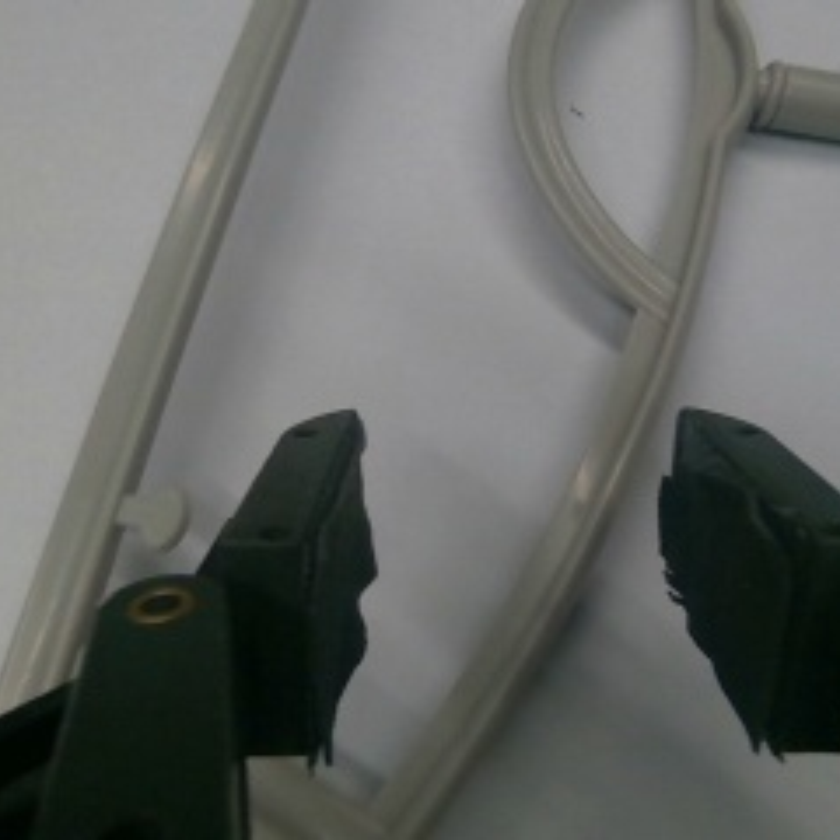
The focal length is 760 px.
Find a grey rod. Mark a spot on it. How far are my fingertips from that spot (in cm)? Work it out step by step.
Where the fingertips would meet: pixel (509, 478), depth ≈ 11.2 cm
Grey rod: pixel (71, 572), depth ≈ 12.9 cm
Forward = object depth − fingertip depth = 12.9 − 11.2 = 1.7 cm
Right of the fingertips ≈ -7.3 cm
Down from the fingertips ≈ 1.7 cm
Distance = √(forward² + right² + down²) = √(1.7² + (-7.3)² + 1.7²) = 7.7 cm
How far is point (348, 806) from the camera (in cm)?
11.2
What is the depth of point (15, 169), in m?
0.17
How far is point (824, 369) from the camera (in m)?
0.14
